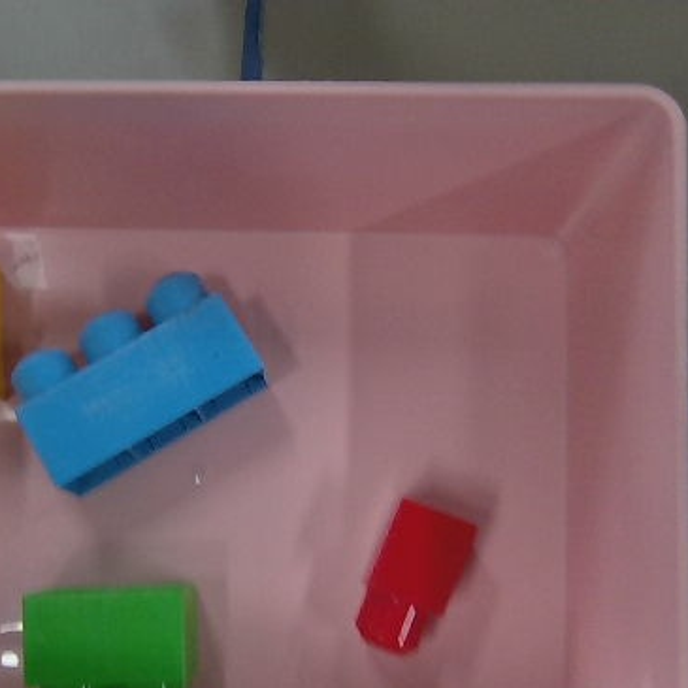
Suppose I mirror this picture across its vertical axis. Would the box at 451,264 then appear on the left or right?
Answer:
left
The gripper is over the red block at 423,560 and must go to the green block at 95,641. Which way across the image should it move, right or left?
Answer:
left
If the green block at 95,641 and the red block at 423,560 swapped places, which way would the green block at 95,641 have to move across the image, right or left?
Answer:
right
